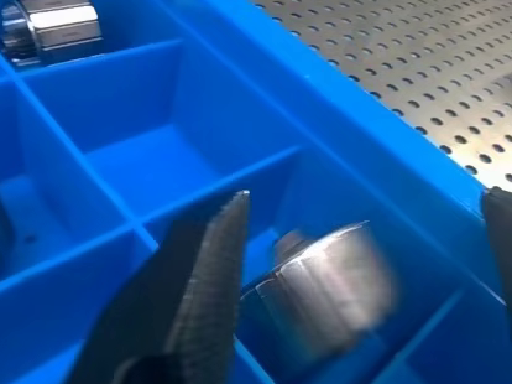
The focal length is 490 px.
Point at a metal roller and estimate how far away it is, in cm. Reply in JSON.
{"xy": [48, 24], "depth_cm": 14.3}
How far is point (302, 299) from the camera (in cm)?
10.5
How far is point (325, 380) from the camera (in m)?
0.123
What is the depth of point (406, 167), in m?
0.115
